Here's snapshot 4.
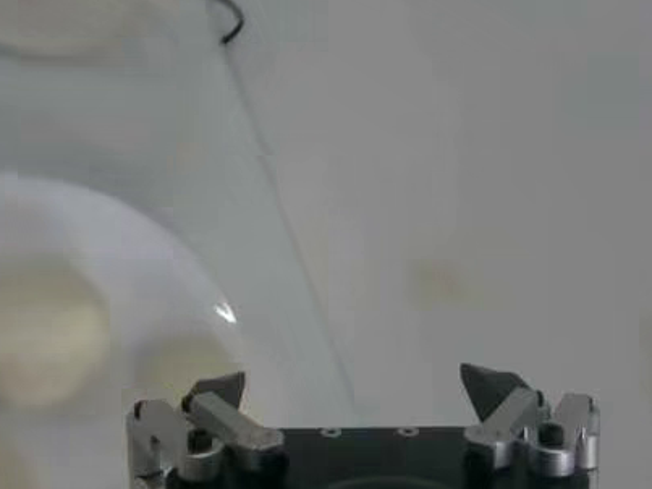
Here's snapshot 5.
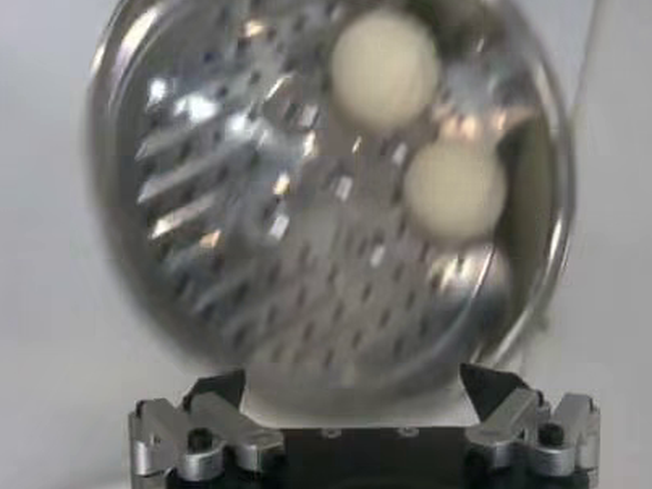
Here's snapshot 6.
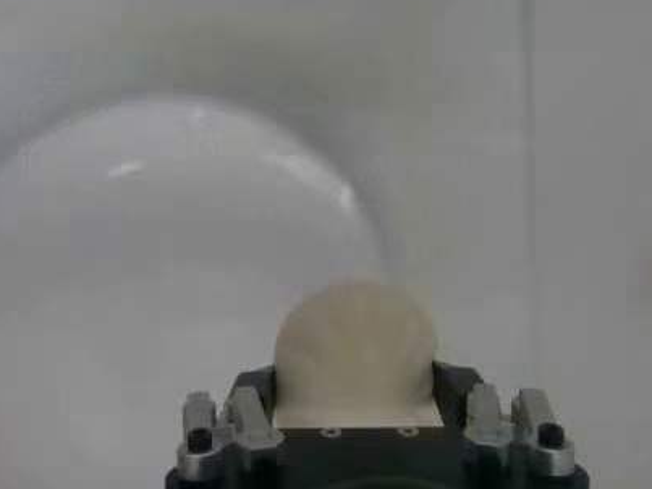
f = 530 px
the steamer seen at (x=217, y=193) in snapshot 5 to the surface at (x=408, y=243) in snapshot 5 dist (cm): 14
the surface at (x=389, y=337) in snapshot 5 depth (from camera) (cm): 38
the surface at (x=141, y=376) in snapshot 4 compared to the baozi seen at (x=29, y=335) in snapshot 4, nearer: baozi seen at (x=29, y=335) in snapshot 4
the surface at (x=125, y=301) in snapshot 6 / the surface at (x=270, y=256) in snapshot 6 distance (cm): 11
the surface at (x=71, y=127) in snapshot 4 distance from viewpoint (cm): 41
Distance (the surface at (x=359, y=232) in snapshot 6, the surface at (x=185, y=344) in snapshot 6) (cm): 16
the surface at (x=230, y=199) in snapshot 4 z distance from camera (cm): 55
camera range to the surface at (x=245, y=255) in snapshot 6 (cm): 40
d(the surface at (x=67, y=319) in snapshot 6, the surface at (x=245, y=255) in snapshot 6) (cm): 13
